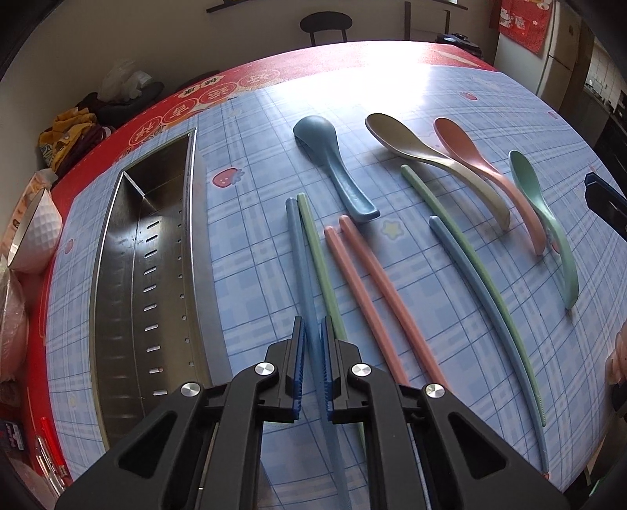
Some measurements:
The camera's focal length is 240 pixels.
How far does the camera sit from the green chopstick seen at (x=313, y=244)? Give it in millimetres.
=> Its depth is about 152 millimetres.
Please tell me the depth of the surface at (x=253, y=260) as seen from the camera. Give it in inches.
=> I'd estimate 6.1 inches.
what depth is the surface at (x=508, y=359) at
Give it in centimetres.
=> 10.2 centimetres, roughly.
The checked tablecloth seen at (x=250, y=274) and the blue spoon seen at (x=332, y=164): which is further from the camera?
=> Looks like the blue spoon.
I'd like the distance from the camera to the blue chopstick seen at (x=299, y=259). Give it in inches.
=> The blue chopstick seen at (x=299, y=259) sits about 5.9 inches away.
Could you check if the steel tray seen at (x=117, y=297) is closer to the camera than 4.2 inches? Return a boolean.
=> False
